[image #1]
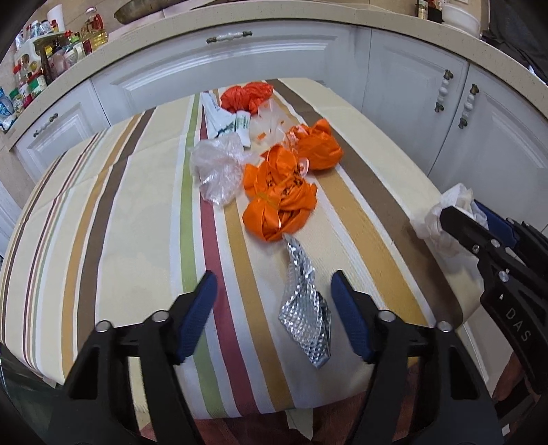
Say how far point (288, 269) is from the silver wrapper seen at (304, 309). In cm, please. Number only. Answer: 3.0
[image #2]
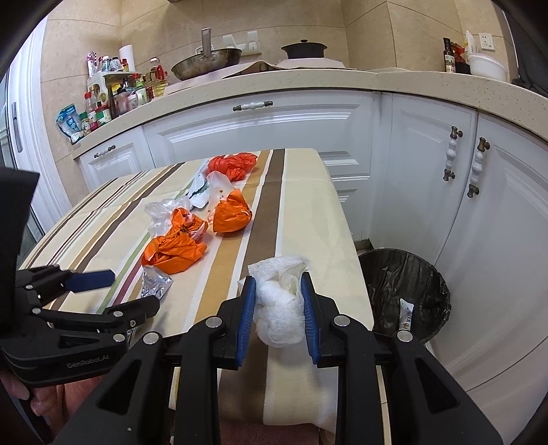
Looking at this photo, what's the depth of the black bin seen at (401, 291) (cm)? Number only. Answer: 45.9
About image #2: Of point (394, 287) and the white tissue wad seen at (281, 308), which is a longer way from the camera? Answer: point (394, 287)
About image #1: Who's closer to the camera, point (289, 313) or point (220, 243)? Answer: point (289, 313)
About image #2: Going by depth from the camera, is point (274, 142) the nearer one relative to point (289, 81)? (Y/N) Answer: N
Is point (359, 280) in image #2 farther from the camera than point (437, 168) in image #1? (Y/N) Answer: N
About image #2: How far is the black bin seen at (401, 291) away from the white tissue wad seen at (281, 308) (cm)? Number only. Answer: 49.0
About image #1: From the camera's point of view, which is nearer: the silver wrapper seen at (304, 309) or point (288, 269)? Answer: silver wrapper seen at (304, 309)
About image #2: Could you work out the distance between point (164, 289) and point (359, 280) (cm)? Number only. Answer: 17.8
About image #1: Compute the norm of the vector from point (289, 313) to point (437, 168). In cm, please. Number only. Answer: 58.0
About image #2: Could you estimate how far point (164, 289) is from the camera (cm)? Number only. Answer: 17.1
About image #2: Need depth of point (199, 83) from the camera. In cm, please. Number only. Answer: 60.0
